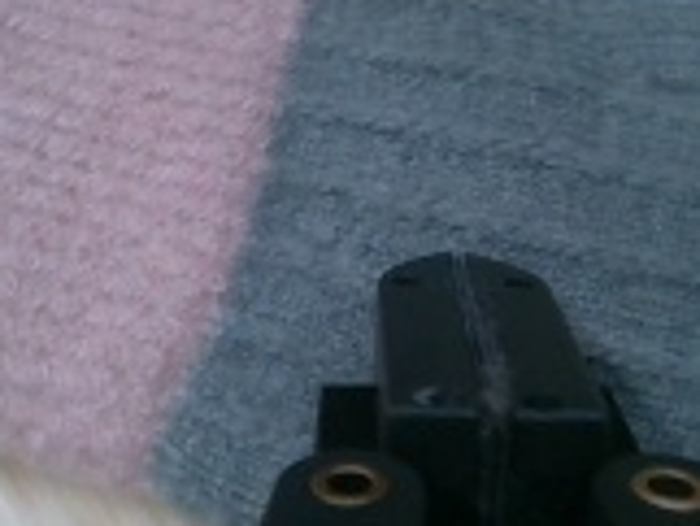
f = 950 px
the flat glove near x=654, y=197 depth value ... 10.7 centimeters
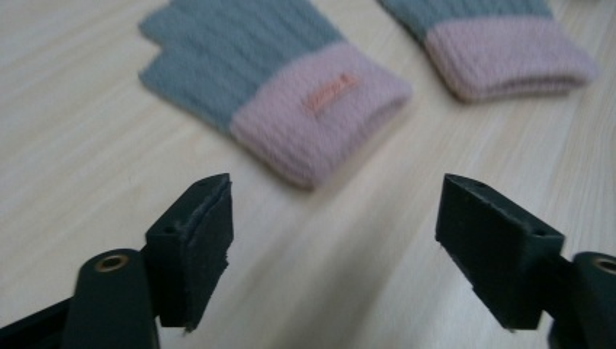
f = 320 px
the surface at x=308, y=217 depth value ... 13.8 centimeters
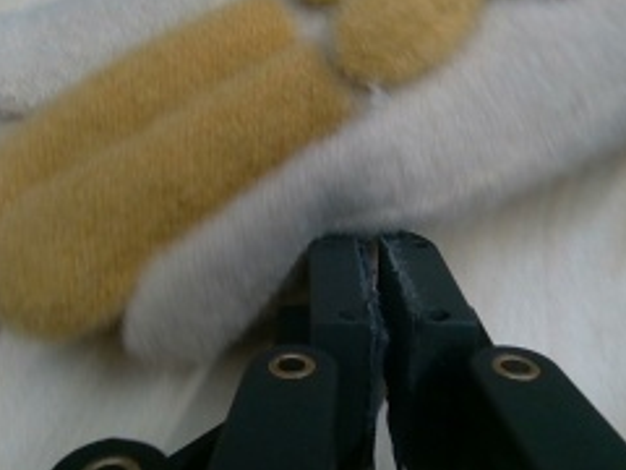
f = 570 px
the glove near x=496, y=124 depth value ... 10.5 centimeters
